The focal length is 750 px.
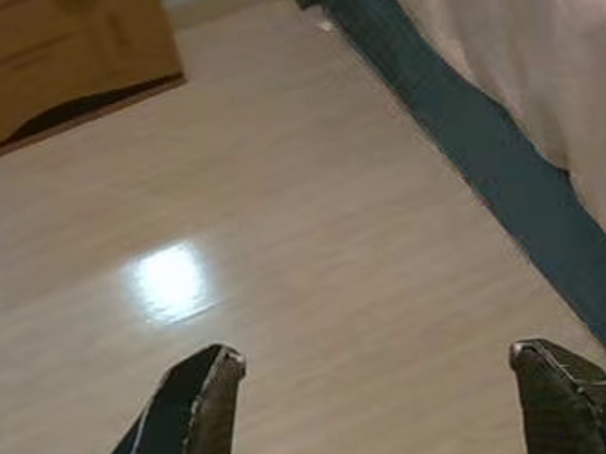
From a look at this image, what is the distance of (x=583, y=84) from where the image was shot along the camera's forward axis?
0.792 meters

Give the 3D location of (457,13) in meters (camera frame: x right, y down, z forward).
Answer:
(0.201, -0.274, 0.998)

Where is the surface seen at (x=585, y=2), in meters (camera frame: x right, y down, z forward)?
(0.283, -0.224, 0.768)

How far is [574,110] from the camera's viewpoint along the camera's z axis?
815 mm

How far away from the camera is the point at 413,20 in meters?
1.126

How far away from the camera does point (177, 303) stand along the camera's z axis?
1.153m

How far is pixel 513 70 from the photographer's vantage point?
2.965ft

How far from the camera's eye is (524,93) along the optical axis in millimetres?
894

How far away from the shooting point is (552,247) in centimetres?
100.6

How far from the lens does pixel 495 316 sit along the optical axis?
3.384ft

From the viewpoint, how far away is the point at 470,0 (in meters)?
0.959

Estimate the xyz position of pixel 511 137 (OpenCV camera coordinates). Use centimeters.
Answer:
(27.7, -11.6, 100.2)
